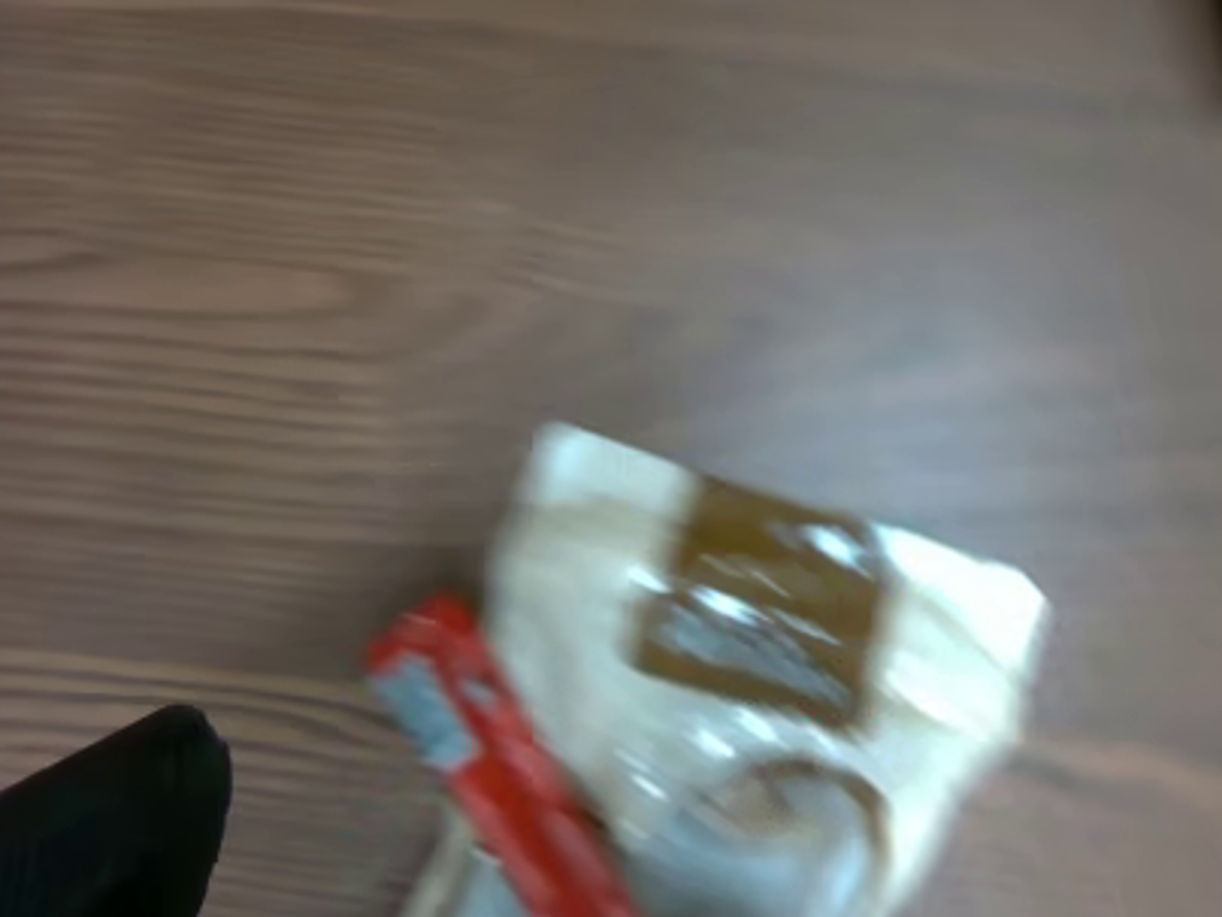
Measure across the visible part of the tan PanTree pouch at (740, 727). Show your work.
Real size: about 13.9 cm
Opposite edges: (496, 651), (961, 796)
Apparent size = sqrt((961 - 496)^2 + (796 - 651)^2) = 487 px
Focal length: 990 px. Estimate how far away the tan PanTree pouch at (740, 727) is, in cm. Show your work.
Depth = focal length * real size / apparent size = 990 * 13.9 / 487 = 28.3 cm
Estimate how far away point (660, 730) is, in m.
0.265
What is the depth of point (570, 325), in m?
0.306
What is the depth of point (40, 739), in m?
0.281
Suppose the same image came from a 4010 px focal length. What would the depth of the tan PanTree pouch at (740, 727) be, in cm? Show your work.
Depth = focal length * real size / apparent size = 4010 * 13.9 / 487 = 114.5 cm
